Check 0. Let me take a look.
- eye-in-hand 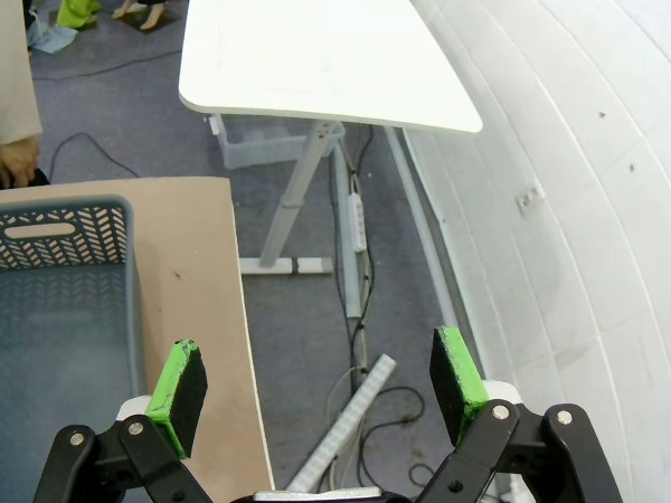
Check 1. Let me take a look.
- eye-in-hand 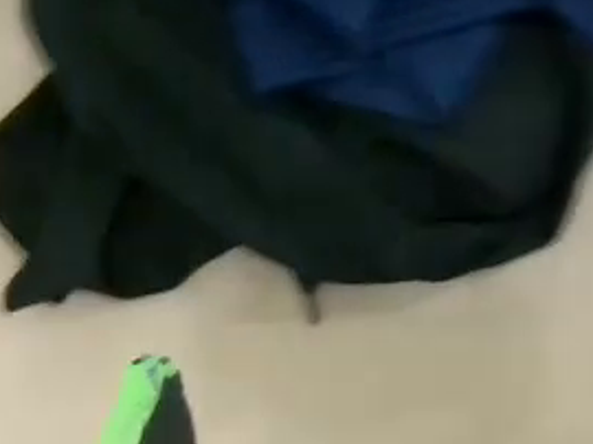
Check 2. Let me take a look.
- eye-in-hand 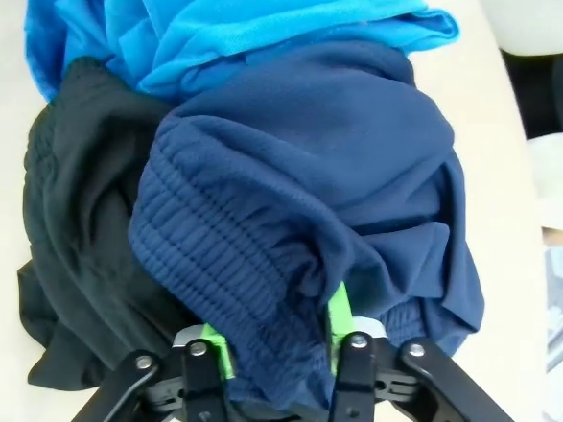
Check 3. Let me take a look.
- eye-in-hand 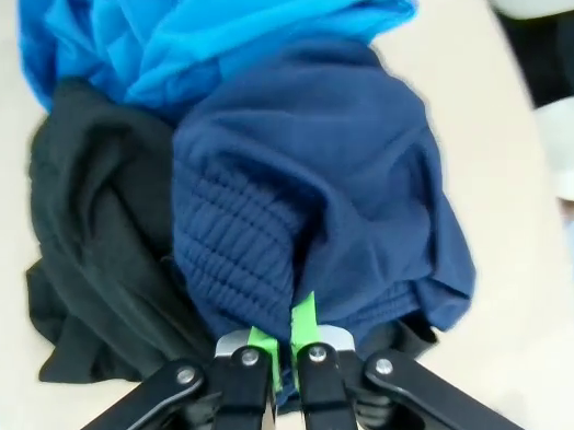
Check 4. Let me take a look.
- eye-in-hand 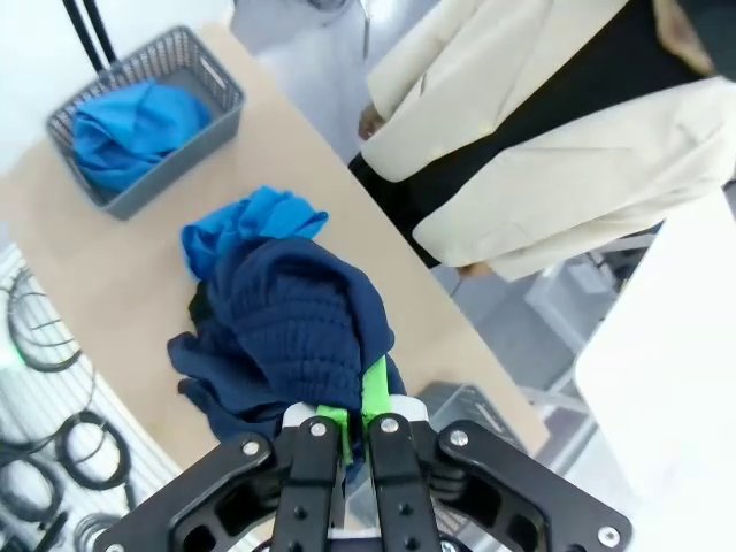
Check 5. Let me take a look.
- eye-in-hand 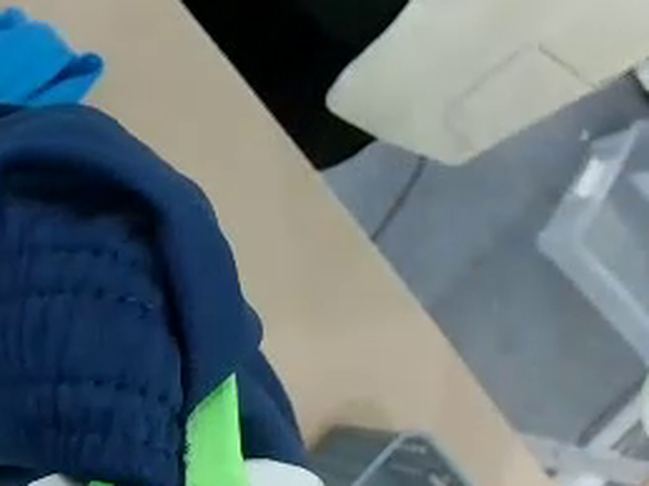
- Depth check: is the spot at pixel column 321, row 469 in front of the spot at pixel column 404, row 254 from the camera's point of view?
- yes
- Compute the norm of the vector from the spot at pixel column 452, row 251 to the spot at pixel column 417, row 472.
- 1206 mm
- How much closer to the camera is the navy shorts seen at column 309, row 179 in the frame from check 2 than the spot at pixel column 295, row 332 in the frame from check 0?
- 1293 mm
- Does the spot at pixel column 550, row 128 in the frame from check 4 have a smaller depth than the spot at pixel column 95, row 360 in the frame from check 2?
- no
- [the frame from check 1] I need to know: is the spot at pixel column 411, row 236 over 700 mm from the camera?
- no
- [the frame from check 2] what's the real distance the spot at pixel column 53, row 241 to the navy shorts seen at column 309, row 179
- 114 mm
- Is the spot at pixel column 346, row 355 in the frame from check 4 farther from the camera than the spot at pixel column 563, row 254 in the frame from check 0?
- no
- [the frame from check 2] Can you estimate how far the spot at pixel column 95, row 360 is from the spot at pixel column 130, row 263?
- 121 mm
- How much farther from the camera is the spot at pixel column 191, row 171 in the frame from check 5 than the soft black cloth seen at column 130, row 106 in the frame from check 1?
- 444 mm
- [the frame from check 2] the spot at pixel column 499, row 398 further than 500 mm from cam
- no
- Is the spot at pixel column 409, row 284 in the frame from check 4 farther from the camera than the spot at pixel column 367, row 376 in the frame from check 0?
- no
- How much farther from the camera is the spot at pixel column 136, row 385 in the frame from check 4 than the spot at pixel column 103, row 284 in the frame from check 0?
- 232 mm
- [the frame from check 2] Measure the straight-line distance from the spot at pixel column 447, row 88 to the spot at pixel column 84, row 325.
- 298 mm
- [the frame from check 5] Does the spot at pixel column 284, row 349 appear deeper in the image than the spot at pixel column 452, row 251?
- no
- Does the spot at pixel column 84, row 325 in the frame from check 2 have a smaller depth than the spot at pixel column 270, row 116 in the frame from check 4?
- yes
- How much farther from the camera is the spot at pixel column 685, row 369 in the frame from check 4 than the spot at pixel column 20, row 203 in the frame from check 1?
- 700 mm
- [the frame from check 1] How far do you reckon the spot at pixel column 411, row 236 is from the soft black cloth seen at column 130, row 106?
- 125 mm
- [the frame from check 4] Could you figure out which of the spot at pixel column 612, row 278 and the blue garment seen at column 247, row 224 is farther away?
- the spot at pixel column 612, row 278
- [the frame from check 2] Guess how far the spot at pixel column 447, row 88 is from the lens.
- 247 mm
